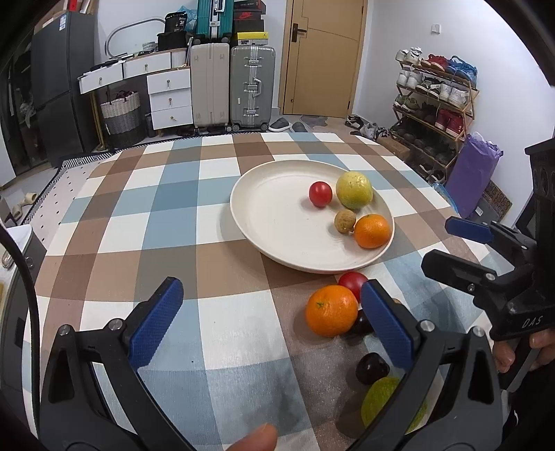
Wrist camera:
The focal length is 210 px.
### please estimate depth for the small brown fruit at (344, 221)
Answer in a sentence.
The distance between the lens and the small brown fruit at (344, 221) is 23.1cm.

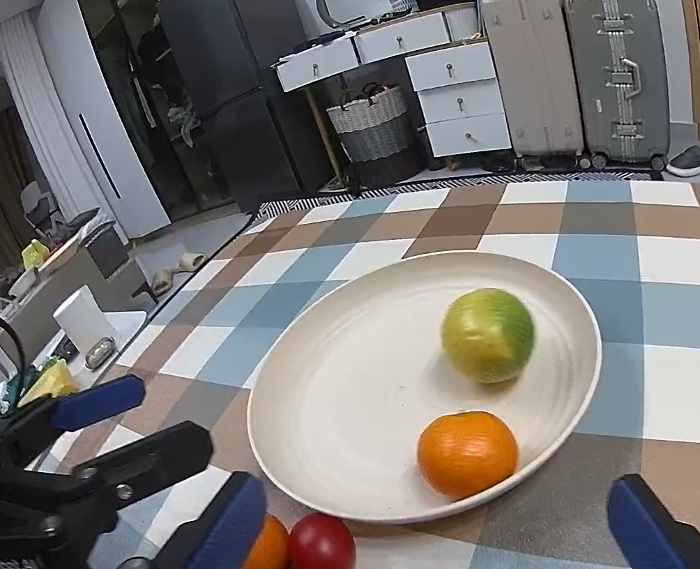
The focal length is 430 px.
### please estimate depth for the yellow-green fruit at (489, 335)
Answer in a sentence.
The distance between the lens and the yellow-green fruit at (489, 335) is 19.1cm.

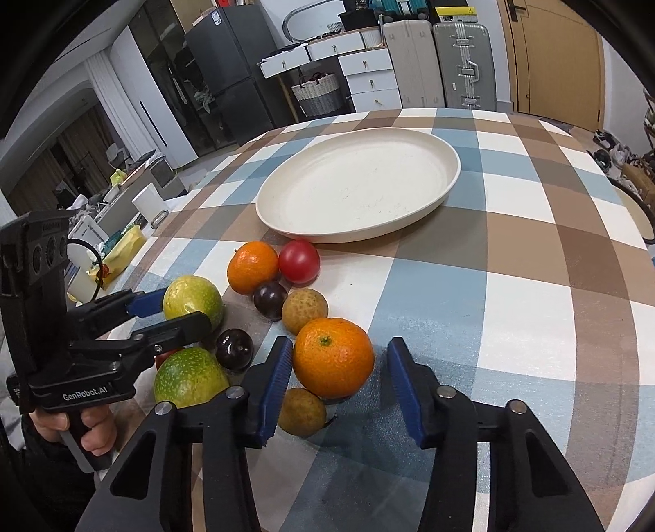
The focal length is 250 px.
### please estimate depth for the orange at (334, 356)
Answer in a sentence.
The distance between the lens and the orange at (334, 356) is 10.5cm.

